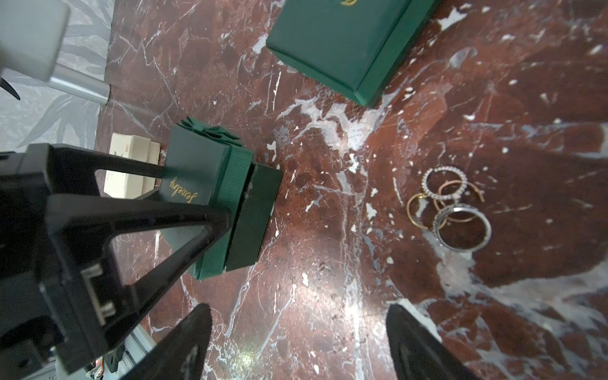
Distance and direction, both horizontal and vertical, from the gripper's aim to the small white block near 130,149? [centimeters] Answer in a sentence. Move 22.1 centimetres to the left and 0.8 centimetres up to align with the small white block near 130,149.
What is the remaining forward travel for the fingers to reach the small white block near 130,149? [centimeters] Tell me briefly. That'd be 21.0 centimetres.
Along the direction of approach, how far does the lift-off lid box near 256,213 lie ahead of the tips? [centimeters] Tell me briefly. Around 8.0 centimetres to go.
What direction, left or right, puts the gripper in line with the lift-off lid box near 256,213? Tell me briefly. Left, as far as I can tell.
